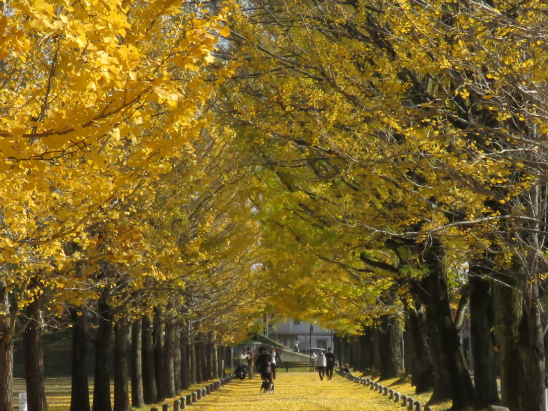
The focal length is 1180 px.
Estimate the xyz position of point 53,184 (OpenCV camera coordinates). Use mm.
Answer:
(-2028, -189, 10698)

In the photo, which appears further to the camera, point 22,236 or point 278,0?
point 278,0

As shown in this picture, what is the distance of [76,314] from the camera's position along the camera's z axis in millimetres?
24588

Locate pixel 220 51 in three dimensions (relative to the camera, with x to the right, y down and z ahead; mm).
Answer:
(-939, -2678, 20424)

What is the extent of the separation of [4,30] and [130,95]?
79 cm

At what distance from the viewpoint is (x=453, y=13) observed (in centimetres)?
1199

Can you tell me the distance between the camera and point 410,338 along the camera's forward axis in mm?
43301

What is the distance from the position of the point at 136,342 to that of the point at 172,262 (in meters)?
11.5

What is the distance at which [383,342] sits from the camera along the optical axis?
57.8 meters

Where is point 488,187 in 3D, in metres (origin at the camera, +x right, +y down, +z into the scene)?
(2.87, -0.24, 16.05)

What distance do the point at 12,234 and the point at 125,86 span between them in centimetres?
803

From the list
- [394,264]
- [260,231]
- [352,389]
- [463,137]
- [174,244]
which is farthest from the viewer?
[352,389]

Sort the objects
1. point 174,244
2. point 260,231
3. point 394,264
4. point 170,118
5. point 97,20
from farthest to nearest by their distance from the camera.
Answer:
point 260,231 > point 394,264 > point 174,244 > point 170,118 > point 97,20

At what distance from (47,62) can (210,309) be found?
4196cm

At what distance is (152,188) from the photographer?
18.3 meters

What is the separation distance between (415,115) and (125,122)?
886cm

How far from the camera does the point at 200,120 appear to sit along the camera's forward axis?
29.3ft

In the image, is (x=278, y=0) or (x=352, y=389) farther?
(x=352, y=389)

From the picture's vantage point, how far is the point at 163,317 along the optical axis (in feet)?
126

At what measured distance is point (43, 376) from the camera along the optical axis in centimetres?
2224

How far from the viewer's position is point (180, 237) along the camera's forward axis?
91.9 feet

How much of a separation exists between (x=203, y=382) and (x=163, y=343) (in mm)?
22907

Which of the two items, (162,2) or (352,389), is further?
(352,389)
